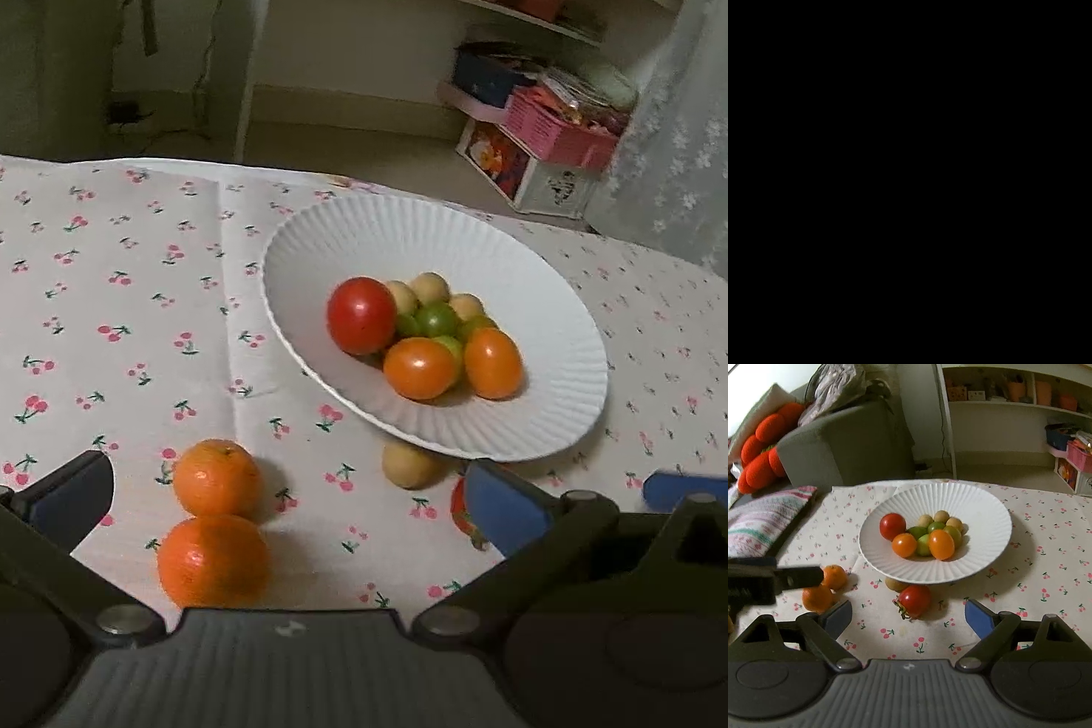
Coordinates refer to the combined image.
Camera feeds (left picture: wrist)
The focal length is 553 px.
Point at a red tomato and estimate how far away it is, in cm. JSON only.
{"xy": [360, 316], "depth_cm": 26.5}
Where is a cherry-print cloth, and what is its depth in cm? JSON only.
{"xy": [85, 308], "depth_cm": 30.5}
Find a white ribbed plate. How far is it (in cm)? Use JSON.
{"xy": [551, 434], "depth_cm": 25.0}
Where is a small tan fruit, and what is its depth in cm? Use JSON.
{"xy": [410, 465], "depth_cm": 24.9}
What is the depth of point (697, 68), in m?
0.782
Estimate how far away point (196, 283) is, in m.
0.337
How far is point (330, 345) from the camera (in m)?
0.281
